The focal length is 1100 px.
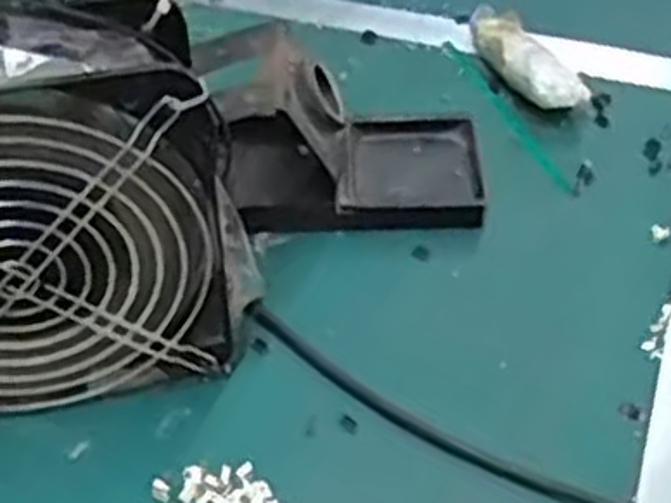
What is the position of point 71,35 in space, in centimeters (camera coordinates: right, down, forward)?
(-9.1, -7.5, 38.0)

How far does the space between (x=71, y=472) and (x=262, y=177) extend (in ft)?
0.603

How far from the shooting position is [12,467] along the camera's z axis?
41.7 centimetres

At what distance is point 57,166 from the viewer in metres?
0.363

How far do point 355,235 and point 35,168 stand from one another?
0.181m

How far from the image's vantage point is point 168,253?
0.398 m

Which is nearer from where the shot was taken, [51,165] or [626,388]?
[51,165]

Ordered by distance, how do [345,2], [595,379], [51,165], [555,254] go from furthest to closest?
[345,2], [555,254], [595,379], [51,165]

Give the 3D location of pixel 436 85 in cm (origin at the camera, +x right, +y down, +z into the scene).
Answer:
(5.6, -9.1, 60.5)

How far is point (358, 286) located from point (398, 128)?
4.36 inches

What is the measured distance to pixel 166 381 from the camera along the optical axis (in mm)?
444

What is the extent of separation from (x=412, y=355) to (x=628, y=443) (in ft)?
0.301

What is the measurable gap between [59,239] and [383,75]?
0.910ft

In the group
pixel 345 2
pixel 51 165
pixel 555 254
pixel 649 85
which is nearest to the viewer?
pixel 51 165

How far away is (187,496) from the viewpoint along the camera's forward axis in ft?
1.328

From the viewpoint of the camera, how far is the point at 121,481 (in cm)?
41.2

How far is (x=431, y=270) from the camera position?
19.42 inches

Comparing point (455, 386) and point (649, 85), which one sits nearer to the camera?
point (455, 386)

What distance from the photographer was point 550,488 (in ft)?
1.327

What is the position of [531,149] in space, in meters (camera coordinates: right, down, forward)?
(0.100, -0.052, 0.562)

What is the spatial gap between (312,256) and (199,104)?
0.495 ft

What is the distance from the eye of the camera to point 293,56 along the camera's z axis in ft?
1.623

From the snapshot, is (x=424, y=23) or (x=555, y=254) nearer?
(x=555, y=254)
